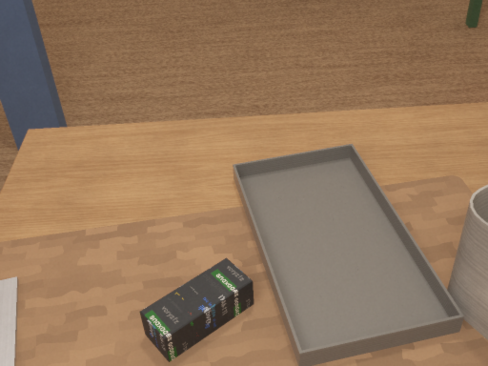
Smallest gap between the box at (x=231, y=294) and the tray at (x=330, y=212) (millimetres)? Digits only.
17
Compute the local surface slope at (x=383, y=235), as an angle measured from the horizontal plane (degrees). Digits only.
0
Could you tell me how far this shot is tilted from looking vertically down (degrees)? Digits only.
51
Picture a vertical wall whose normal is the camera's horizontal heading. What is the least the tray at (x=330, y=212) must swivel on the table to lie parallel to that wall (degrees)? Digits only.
77
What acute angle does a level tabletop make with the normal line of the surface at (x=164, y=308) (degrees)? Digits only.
90
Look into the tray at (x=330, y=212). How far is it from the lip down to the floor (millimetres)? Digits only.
16
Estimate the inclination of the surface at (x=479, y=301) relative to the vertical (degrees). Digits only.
0
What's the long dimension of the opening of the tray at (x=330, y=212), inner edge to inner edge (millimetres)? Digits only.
218
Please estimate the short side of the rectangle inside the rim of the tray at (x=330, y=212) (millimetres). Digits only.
118
